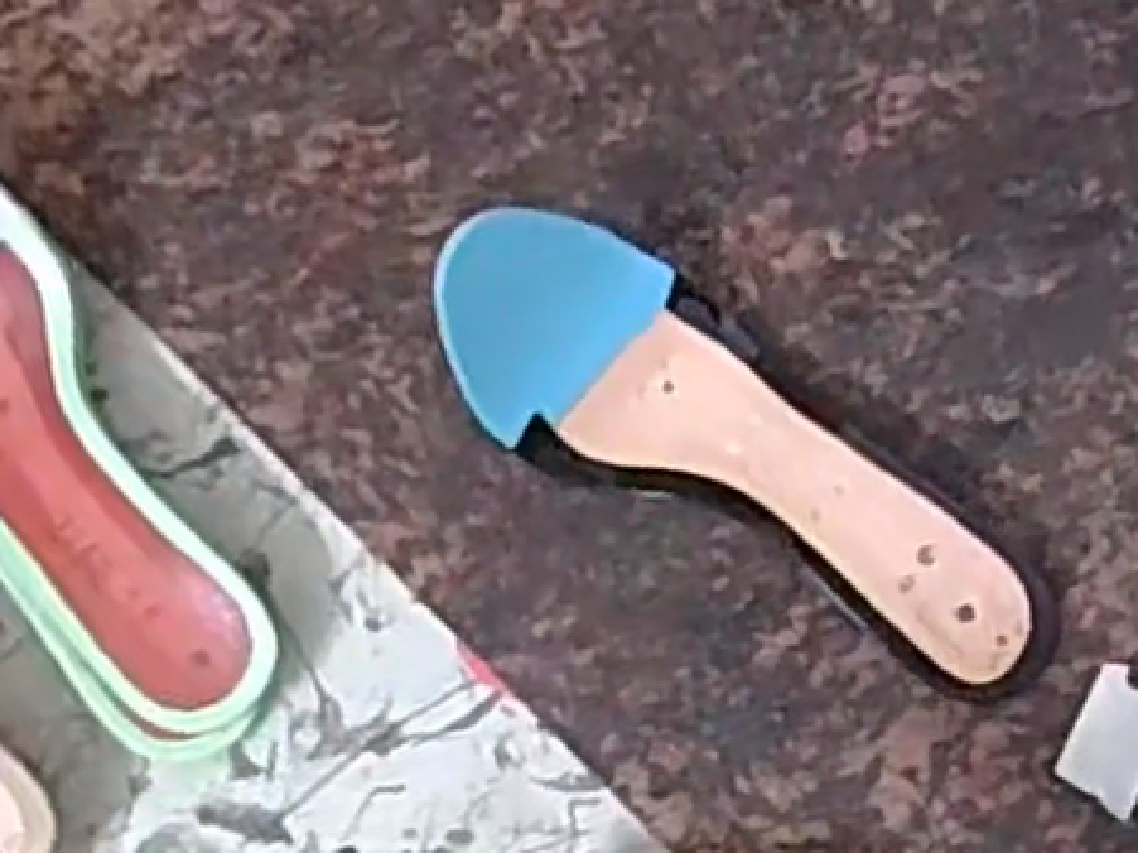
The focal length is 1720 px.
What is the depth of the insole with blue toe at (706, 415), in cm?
53.7
